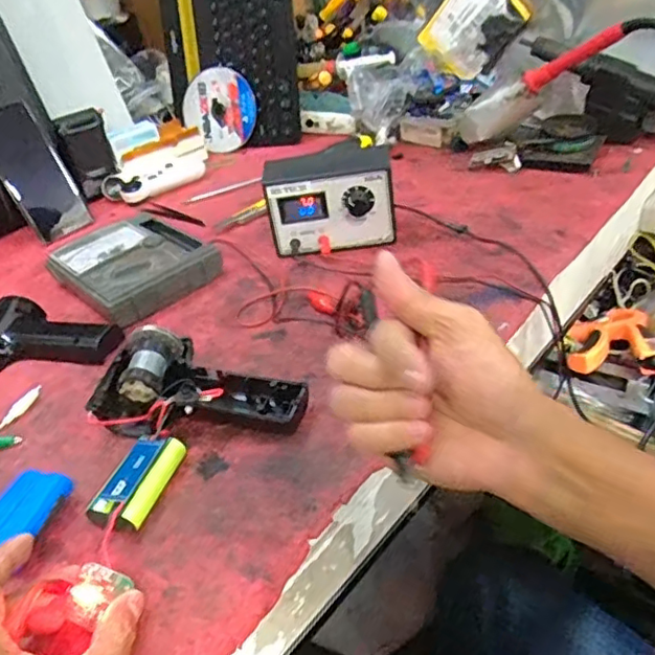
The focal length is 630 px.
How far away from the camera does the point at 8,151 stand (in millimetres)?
727

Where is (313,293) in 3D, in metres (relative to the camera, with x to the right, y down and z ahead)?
(-0.013, -0.030, 0.563)

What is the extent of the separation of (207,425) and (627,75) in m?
0.61

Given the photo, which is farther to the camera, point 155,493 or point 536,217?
point 536,217

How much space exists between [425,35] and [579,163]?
32.2cm

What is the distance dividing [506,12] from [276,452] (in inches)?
25.75

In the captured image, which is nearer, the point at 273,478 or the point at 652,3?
the point at 273,478

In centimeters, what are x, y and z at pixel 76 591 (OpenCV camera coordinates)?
(-13.0, 13.7, 32.8)

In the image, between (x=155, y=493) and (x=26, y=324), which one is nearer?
(x=155, y=493)

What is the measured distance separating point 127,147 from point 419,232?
1.420 feet

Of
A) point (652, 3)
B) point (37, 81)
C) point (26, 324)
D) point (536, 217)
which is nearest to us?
point (26, 324)

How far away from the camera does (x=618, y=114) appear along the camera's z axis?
721mm

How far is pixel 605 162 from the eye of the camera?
708 millimetres

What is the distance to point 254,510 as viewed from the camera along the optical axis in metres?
0.39

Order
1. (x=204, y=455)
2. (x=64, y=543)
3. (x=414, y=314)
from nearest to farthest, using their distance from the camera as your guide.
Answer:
(x=414, y=314)
(x=64, y=543)
(x=204, y=455)

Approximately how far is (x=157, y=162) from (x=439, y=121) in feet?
1.21

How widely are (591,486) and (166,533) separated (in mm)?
247

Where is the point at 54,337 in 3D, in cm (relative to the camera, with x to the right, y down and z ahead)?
(-23.6, 0.9, 54.7)

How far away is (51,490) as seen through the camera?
1.296 ft

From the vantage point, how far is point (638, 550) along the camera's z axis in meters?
0.34

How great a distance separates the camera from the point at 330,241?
0.62 meters

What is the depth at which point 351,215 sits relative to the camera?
60.8cm

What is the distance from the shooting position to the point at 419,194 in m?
0.71
